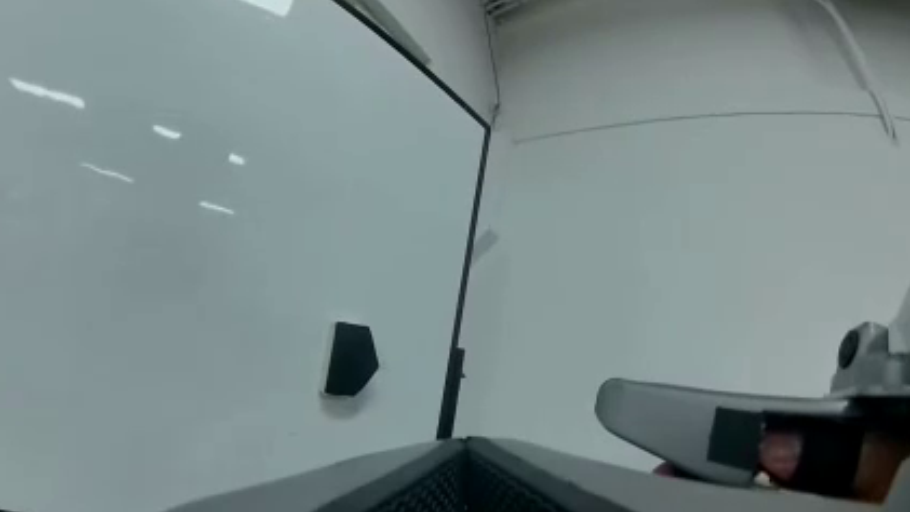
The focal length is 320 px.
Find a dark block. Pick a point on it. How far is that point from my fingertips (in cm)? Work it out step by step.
Where the fingertips would meet: pixel (492, 433), depth ≈ 11.0 cm
Dark block: pixel (349, 359), depth ≈ 46.8 cm
Forward = object depth - fingertip depth = 46.8 - 11.0 = 35.8 cm
Right of the fingertips ≈ -19.0 cm
Down from the fingertips ≈ 6.2 cm
Straight-line distance = √(forward² + right² + down²) = √(35.8² + (-19.0)² + 6.2²) = 41.0 cm
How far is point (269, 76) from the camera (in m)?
0.391
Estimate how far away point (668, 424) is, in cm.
8.8
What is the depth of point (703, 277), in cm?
99.0
